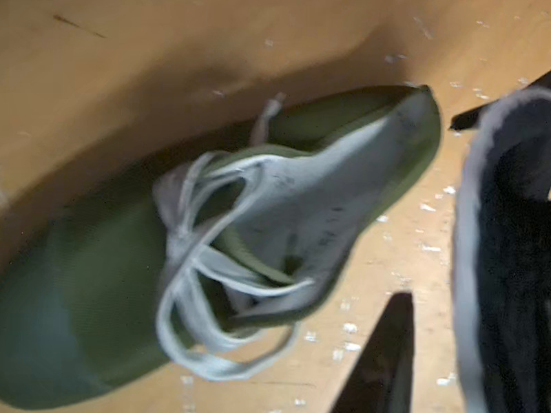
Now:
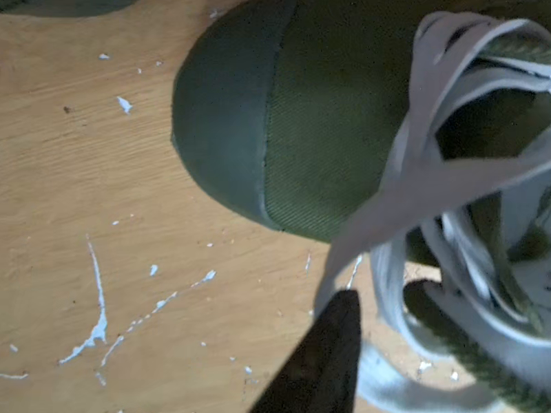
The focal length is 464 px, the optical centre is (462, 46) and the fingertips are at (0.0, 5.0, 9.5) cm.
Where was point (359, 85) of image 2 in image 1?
[127, 244]
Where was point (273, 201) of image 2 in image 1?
[103, 371]
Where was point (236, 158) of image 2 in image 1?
[57, 366]
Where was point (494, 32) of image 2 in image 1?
[195, 166]
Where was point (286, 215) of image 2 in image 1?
[116, 372]
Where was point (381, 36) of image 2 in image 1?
[130, 210]
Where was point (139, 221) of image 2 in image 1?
out of view
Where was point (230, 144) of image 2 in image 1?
[48, 360]
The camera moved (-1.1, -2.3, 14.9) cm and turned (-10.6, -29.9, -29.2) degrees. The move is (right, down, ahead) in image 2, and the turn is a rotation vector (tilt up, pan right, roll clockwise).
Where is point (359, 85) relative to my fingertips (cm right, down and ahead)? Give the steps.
Match in image 1: (127, 244)
Lens distortion: small, but non-square pixels can throw off triangulation
Depth by eye ≈ 15.3 cm
Right of the camera = (x − centre x) × depth / focal length = (359 − 462) × 15.3 / 464 = -3.4 cm
Down from the camera = (y − centre y) × depth / focal length = (85 − 46) × 15.3 / 464 = 1.3 cm
Offset = (right, down, depth) − fingertips = (-3.4, 1.3, 15.3) − (0.0, 5.0, 9.5) = (-3.4, -3.7, 5.8) cm
Is that point where the fingertips would close? no
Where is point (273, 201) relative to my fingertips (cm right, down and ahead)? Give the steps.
Match in image 1: (103, 371)
Lens distortion: small, but non-square pixels can throw off triangulation
Depth by eye ≈ 16.0 cm
Right of the camera ≈ -6.5 cm
Down from the camera ≈ 5.0 cm
Offset = (right, down, depth) − fingertips = (-6.5, 5.0, 16.0) − (0.0, 5.0, 9.5) = (-6.5, 0.0, 6.5) cm
Is that point where the fingertips would close? no
